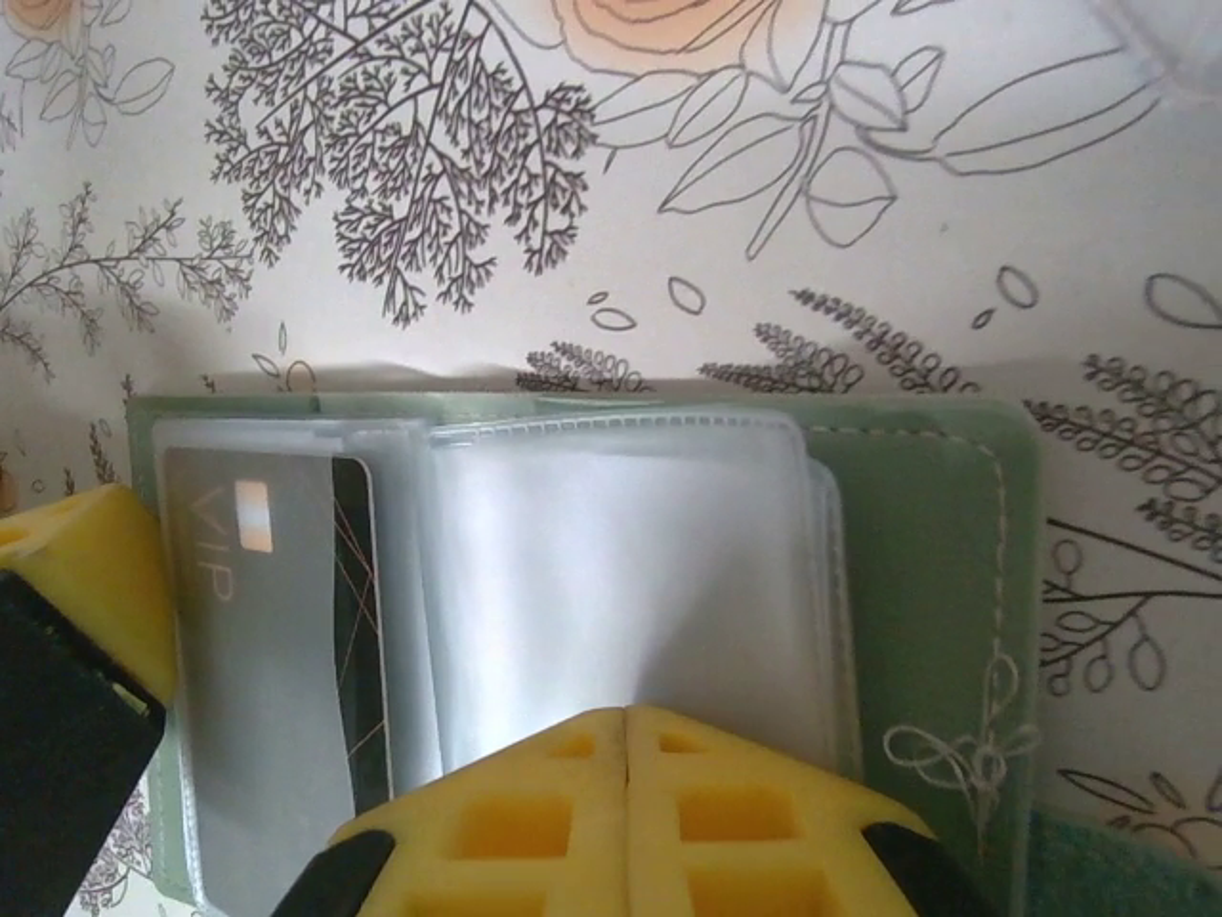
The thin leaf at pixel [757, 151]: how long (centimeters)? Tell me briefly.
Somewhere around 1.7 centimeters.
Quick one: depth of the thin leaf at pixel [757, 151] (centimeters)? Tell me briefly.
8.1 centimeters, roughly.
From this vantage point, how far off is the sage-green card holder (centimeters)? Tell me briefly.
The sage-green card holder sits about 7.5 centimeters away.
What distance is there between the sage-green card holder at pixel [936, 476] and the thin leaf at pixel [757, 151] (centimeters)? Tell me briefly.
Somewhere around 4.0 centimeters.
